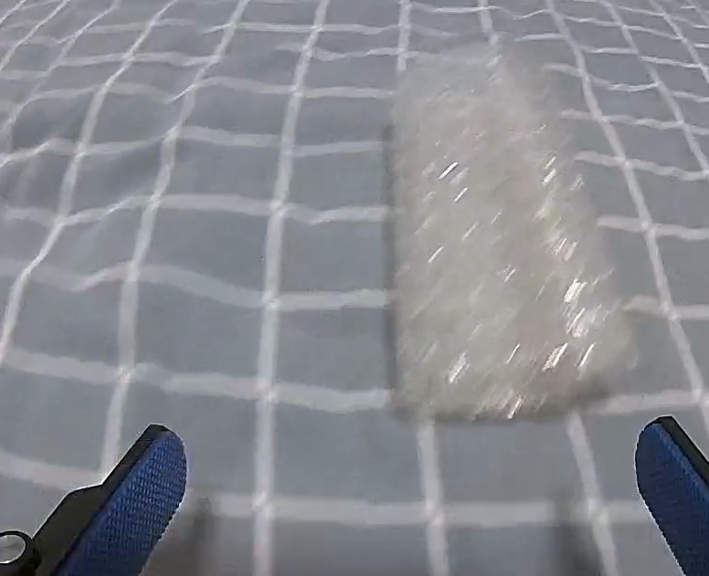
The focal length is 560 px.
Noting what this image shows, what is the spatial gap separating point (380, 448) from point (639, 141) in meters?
0.19

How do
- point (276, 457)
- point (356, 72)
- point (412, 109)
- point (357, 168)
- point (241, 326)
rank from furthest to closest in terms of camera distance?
point (356, 72)
point (357, 168)
point (412, 109)
point (241, 326)
point (276, 457)

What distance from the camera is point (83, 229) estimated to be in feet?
0.66

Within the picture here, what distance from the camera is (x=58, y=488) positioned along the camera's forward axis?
0.468 ft

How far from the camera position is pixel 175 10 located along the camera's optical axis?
30.8 cm

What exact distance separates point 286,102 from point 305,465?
0.530 ft

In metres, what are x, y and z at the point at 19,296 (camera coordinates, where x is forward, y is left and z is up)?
(0.180, 0.123, -0.003)

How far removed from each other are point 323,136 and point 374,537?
16.1 centimetres

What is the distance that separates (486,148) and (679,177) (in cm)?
11.5

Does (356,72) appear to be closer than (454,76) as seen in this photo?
No

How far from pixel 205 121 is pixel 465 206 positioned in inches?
5.05

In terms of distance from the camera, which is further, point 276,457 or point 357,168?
point 357,168

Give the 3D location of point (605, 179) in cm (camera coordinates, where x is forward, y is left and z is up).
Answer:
(22.2, -10.7, 4.7)

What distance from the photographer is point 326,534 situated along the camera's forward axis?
14.6cm

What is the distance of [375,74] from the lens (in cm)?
26.2

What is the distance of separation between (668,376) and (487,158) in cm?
9.8

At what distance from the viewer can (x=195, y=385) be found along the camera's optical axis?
0.554 feet

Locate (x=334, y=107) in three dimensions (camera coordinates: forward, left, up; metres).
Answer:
(0.245, 0.010, 0.081)

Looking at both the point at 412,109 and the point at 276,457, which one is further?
the point at 412,109

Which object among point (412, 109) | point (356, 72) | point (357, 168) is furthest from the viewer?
point (356, 72)

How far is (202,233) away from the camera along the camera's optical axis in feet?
0.66

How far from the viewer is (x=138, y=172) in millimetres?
218

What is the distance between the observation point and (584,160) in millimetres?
228
